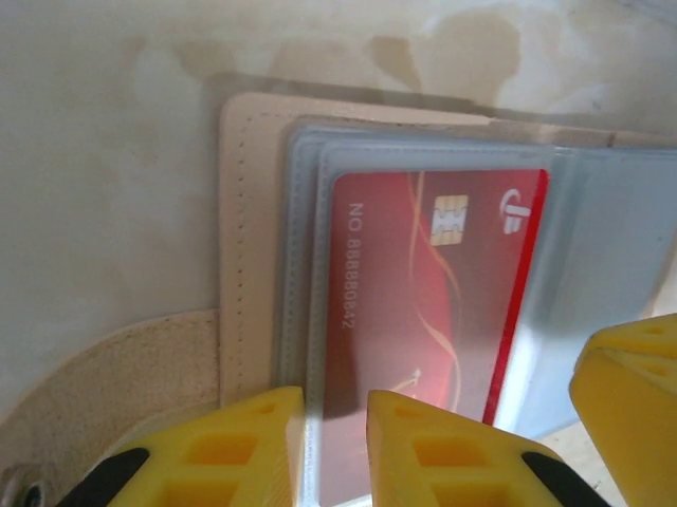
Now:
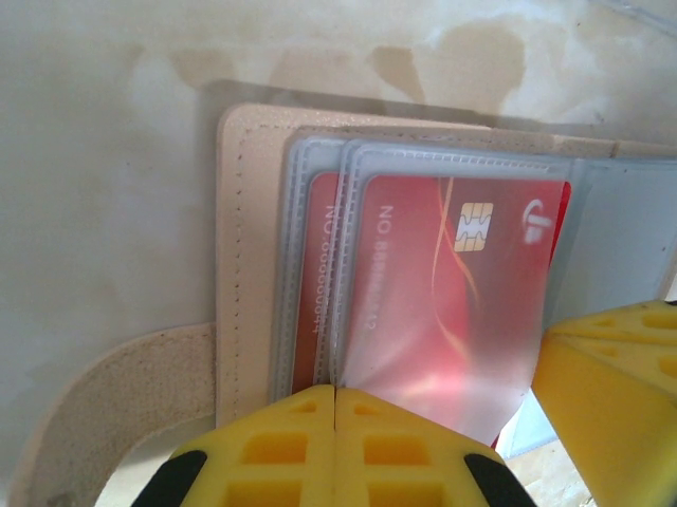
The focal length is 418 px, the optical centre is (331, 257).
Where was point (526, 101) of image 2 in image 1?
[522, 89]
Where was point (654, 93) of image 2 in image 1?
[650, 80]
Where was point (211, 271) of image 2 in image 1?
[215, 258]
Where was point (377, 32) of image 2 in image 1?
[373, 22]
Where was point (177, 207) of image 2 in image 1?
[181, 195]
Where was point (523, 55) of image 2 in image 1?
[518, 43]
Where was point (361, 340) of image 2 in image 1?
moved
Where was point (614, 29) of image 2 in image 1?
[608, 16]
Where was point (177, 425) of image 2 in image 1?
[184, 408]
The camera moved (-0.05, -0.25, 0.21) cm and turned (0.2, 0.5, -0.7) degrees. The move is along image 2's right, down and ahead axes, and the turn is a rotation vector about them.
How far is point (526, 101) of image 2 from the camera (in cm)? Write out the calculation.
Same point in image 1: (522, 89)
Lens distortion: small
With the camera's turn undone = (522, 89) rotated by (-0.2, -0.5, 0.7) degrees = (519, 94)
Shift in x = 519 - 526 = -7 px, too small to triangulate
Depth ≈ 9.8 cm
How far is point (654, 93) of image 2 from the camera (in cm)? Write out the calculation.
Same point in image 1: (650, 80)
Lens distortion: small
With the camera's turn undone = (650, 80) rotated by (-0.2, -0.5, 0.7) degrees = (646, 87)
Shift in x = 646 - 654 = -8 px, too small to triangulate
Depth ≈ 11.7 cm
